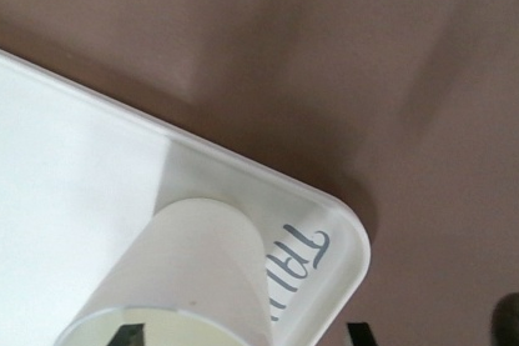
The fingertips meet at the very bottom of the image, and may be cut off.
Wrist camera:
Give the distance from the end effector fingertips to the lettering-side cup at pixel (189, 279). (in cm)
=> 3.0
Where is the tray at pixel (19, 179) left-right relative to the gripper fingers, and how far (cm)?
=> left: 10.7
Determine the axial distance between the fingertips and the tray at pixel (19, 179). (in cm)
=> 6.4
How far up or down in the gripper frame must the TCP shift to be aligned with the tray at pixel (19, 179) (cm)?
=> up: 4.7
